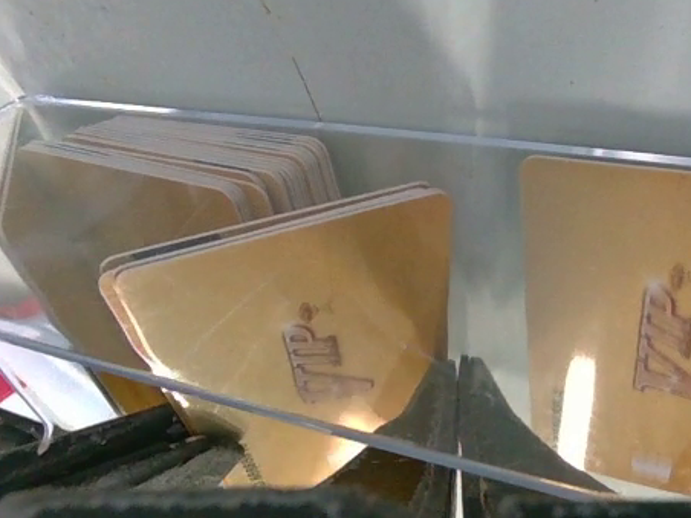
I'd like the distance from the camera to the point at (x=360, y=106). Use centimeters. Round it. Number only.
12
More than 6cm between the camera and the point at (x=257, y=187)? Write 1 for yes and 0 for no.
1
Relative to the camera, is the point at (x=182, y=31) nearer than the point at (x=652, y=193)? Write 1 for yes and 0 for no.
0
